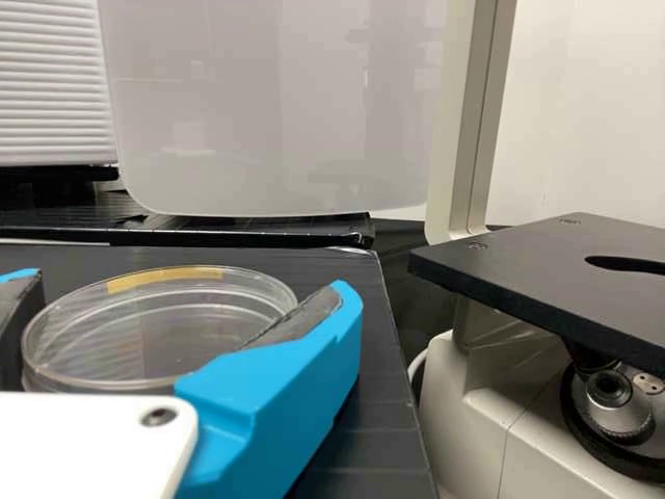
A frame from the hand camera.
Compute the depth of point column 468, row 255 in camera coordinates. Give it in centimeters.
24.8 centimeters
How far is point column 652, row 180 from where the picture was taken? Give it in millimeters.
662 millimeters
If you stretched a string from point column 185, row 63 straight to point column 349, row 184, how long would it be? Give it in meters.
0.168 meters
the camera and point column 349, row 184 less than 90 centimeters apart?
yes
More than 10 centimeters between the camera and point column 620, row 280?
yes
